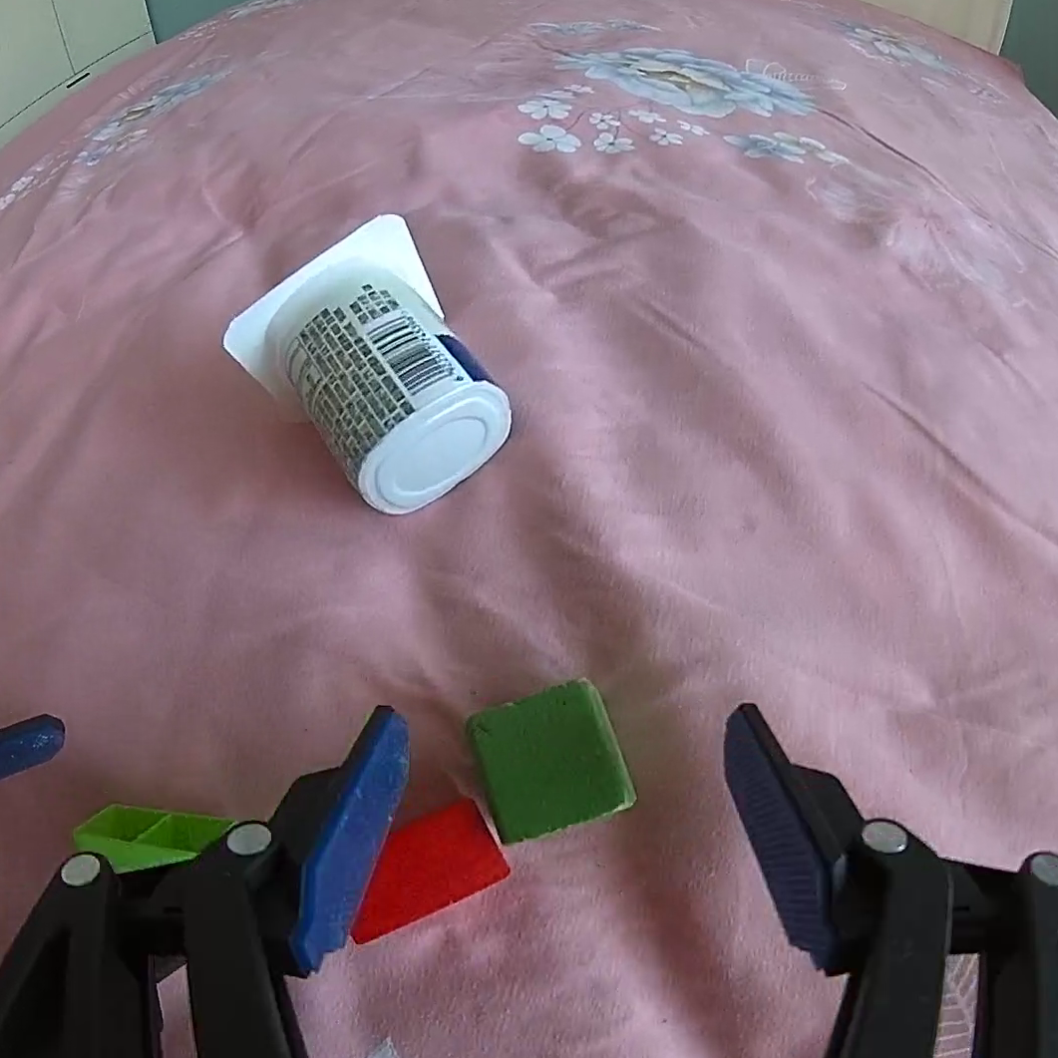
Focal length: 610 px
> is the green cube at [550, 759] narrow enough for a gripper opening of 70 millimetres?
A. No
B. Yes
B.
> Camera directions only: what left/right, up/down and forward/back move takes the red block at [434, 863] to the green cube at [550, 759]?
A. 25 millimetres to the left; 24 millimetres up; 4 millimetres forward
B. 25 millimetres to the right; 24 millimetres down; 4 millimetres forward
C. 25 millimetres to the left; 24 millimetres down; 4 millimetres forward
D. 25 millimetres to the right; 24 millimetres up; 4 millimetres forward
D.
